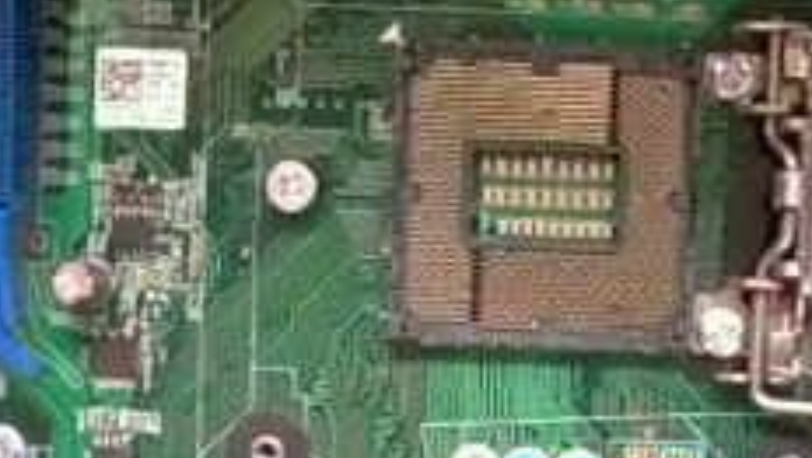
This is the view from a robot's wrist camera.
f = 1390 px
**After exchanging the two side halves of this picture, would the right half contain the open processor socket?**
no

**Suppose a robot drags the open processor socket a little to the right. Relative to the image, is that away from the centre or toward the centre?**
away from the centre

